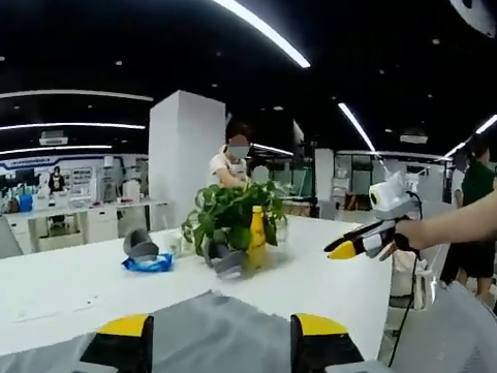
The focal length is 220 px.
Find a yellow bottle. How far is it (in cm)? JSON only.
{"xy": [256, 245], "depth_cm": 70.3}
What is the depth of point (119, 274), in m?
0.636
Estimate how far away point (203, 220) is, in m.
0.766
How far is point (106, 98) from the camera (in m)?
3.238
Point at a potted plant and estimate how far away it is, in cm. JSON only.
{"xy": [220, 218], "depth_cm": 74.0}
